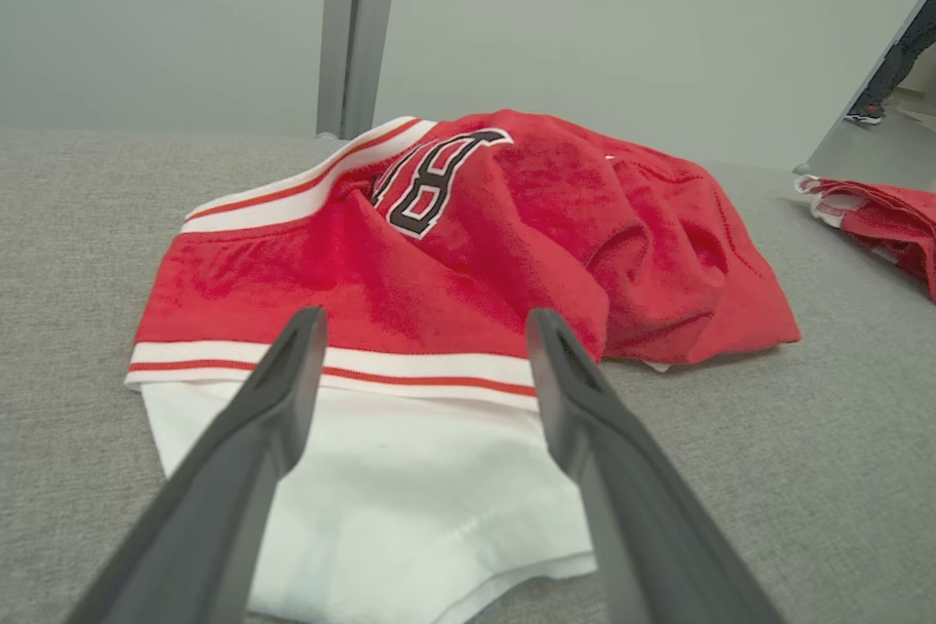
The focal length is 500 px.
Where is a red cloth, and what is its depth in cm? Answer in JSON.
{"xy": [473, 219], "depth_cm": 19.1}
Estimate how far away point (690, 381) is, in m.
0.232
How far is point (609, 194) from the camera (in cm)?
19.8
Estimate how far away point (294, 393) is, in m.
0.083
